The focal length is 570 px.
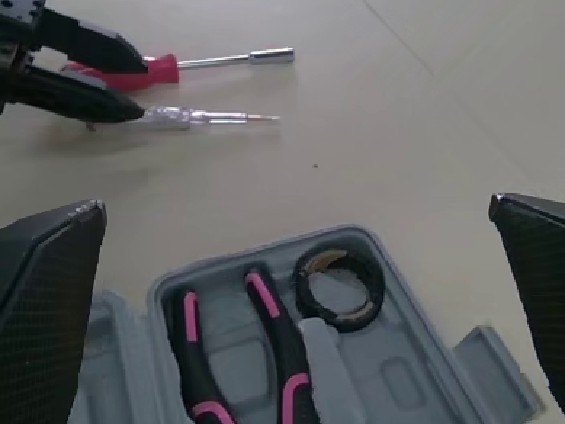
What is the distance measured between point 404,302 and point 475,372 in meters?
0.041

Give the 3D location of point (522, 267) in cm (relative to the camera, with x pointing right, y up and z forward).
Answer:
(4.0, -0.9, 9.7)

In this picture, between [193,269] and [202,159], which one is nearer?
[193,269]

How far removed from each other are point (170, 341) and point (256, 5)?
1.081ft

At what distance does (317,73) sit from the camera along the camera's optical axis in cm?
42.0

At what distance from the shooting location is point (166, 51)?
0.435m

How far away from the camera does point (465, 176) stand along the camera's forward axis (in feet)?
1.153

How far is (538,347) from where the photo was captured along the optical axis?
0.309ft

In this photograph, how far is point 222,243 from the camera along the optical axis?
0.313 m

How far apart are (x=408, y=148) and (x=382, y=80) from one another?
7.4cm

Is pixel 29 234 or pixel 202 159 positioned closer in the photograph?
pixel 29 234

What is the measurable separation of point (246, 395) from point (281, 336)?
2.9cm

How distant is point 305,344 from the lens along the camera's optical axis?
0.259 meters

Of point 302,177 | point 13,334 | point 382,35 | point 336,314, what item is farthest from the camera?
point 382,35

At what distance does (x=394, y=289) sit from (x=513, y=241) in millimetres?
179

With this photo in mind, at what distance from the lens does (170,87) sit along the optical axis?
0.405 meters

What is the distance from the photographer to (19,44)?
0.985 ft

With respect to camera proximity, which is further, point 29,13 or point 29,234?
point 29,13

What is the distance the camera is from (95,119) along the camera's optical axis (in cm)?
33.8

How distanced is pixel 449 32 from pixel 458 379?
308 mm

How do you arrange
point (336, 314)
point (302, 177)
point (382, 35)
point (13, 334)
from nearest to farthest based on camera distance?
point (13, 334) < point (336, 314) < point (302, 177) < point (382, 35)

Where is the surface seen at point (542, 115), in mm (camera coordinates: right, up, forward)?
(176, 66, 391)

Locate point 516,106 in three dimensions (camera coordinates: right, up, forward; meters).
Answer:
(0.161, 0.073, 0.397)
